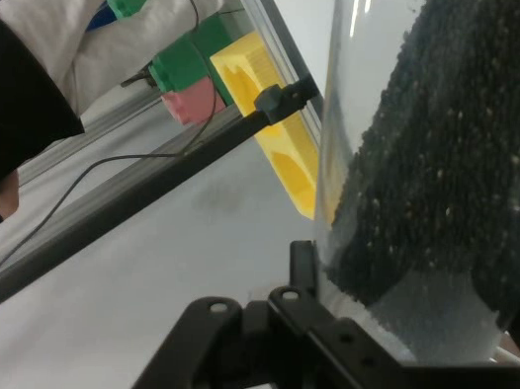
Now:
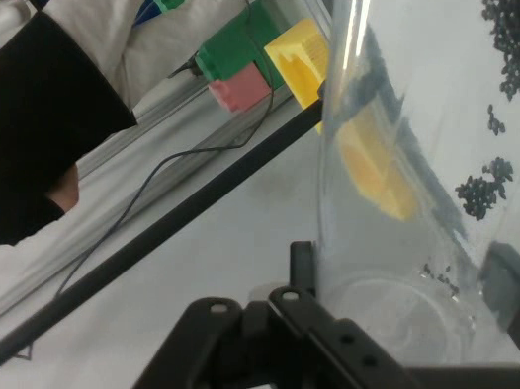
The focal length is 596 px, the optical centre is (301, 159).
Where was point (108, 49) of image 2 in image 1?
[59, 54]
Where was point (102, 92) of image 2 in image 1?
[48, 96]
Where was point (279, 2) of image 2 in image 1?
[237, 16]
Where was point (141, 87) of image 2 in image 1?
[91, 94]
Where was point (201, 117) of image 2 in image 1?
[153, 129]
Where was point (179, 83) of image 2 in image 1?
[132, 93]
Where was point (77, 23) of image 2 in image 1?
[27, 24]
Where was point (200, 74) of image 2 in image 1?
[154, 85]
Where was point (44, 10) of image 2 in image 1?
out of view
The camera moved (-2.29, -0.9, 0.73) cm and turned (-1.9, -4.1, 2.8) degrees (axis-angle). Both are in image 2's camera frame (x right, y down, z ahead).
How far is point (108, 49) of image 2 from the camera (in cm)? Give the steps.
In image 1: (59, 54)
Lens distortion: small
Without the rotation = (59, 54) rotated by (1.9, 4.1, -2.8) degrees = (101, 47)
Parallax in x = 101 − 108 = -7 px, too small to triangulate
Depth by eye ≈ 176.2 cm
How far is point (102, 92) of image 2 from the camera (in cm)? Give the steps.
In image 1: (48, 96)
Lens distortion: small
Without the rotation = (48, 96) rotated by (1.9, 4.1, -2.8) degrees = (93, 89)
Parallax in x = 93 − 102 = -9 px, too small to triangulate
Depth by eye ≈ 175.7 cm
